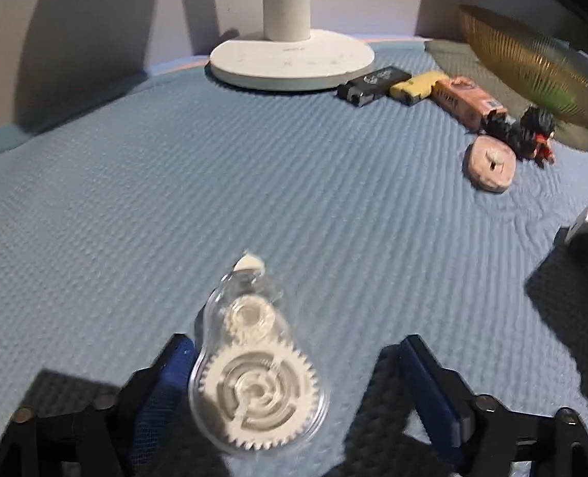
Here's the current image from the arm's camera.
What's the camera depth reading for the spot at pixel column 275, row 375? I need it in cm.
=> About 10.1 cm.
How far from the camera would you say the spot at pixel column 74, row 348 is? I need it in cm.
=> About 11.0 cm.
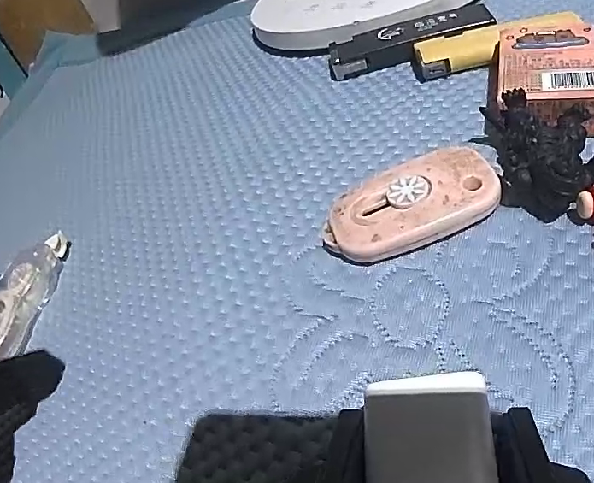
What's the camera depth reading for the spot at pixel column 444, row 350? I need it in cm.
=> About 13.5 cm.
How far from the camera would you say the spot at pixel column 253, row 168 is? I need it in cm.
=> About 22.3 cm.
